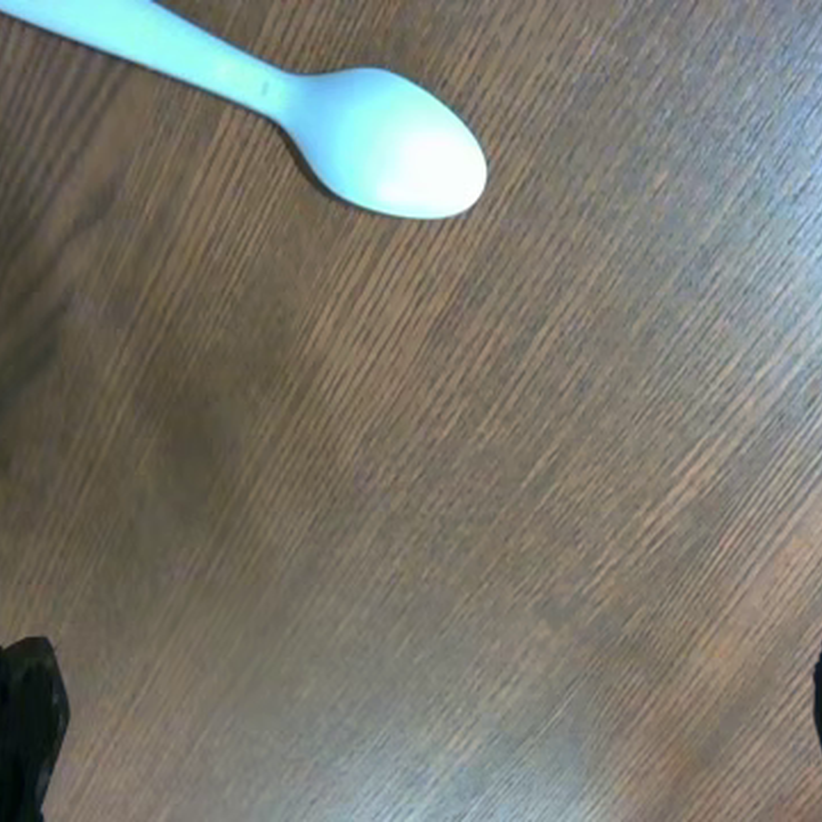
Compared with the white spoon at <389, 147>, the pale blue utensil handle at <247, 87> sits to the left in the photo.
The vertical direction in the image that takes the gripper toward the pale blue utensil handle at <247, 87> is up.
